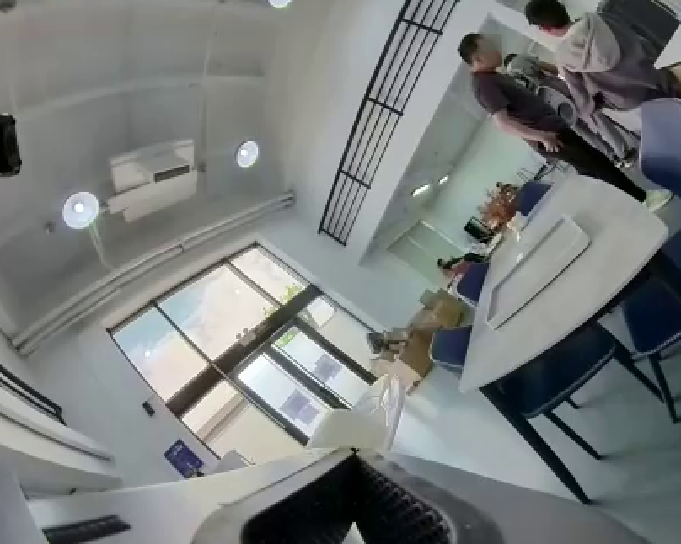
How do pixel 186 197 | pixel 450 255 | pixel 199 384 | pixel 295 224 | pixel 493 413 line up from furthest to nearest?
pixel 450 255, pixel 295 224, pixel 186 197, pixel 199 384, pixel 493 413

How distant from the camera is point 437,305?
165.53 inches

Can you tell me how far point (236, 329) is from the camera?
13.119 feet

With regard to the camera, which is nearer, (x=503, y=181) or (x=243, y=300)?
(x=243, y=300)

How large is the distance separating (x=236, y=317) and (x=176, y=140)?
3061mm

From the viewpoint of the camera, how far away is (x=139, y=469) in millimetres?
1977

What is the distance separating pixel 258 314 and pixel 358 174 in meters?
3.218

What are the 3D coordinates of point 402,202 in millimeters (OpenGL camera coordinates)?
(1305, 1516, -5487)

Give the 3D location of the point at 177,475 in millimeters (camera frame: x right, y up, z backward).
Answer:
(-1954, -2240, -2088)

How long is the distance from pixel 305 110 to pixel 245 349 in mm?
4546

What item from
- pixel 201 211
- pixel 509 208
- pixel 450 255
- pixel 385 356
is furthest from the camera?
pixel 450 255

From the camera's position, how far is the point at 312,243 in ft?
18.395

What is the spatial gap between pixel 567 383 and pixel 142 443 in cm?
389.4

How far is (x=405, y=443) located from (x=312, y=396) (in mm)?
1550

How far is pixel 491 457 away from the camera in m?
1.901

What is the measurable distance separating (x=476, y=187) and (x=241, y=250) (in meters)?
5.941

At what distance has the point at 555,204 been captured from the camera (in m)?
0.877

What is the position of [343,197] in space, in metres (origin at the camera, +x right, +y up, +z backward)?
(0.046, 1.543, -5.359)

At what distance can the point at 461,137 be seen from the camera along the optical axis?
17.671 feet

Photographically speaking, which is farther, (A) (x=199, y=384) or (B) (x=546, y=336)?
(A) (x=199, y=384)

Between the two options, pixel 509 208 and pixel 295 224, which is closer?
pixel 509 208

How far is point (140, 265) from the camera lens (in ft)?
11.715

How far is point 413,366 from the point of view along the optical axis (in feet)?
11.609
